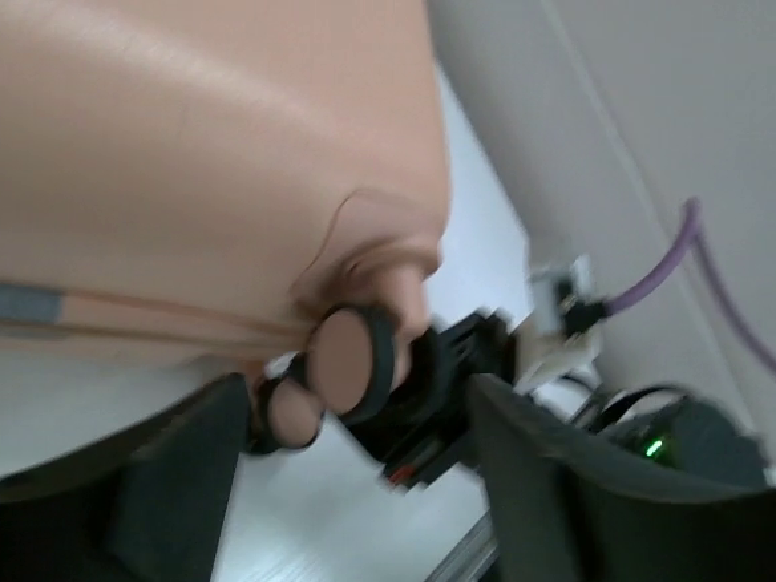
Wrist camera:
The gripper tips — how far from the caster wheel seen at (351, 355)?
9.0 cm
